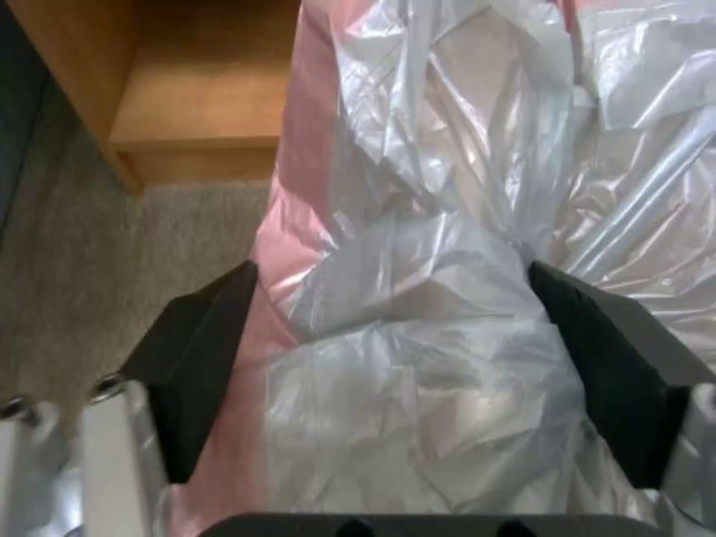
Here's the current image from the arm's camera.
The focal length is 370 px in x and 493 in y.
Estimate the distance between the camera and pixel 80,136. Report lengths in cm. 45.2
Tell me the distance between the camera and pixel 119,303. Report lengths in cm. 38.7
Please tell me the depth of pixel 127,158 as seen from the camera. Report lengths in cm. 40.2
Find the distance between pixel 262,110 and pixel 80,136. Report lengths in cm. 24.6
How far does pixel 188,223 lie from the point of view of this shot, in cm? 42.0
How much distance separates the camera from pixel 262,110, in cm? 40.5
